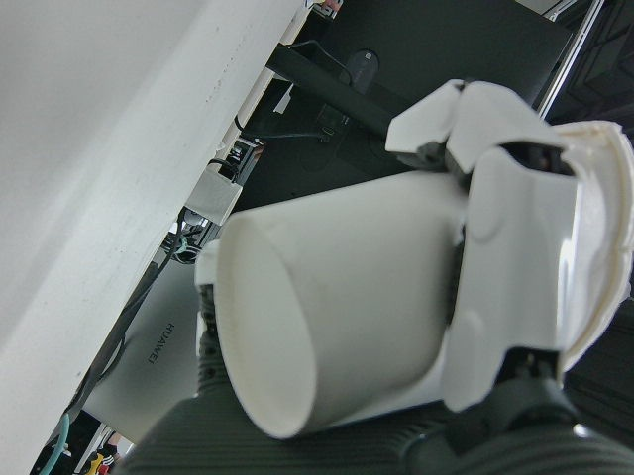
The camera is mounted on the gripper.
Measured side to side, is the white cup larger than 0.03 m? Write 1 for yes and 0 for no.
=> 1
